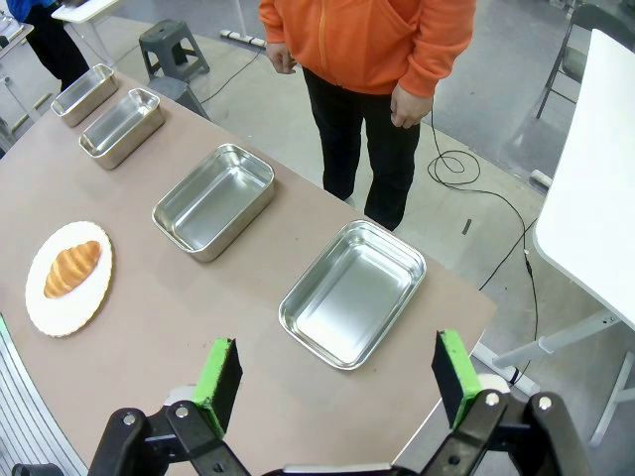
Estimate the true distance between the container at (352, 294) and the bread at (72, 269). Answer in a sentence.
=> The segment joining the container at (352, 294) and the bread at (72, 269) has a length of 46.7 centimeters.
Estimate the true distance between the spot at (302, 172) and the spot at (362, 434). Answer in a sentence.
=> The segment joining the spot at (302, 172) and the spot at (362, 434) has a length of 145.1 centimeters.
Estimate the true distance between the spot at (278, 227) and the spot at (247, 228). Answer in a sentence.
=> The segment joining the spot at (278, 227) and the spot at (247, 228) has a length of 5.0 centimeters.
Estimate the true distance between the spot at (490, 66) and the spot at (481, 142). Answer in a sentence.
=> The segment joining the spot at (490, 66) and the spot at (481, 142) has a length of 77.1 centimeters.
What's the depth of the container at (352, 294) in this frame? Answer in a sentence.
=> Seen from the camera, the container at (352, 294) lies at a depth of 50.2 centimeters.
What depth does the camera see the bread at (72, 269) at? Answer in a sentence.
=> The bread at (72, 269) has a depth from the camera of 51.1 centimeters.
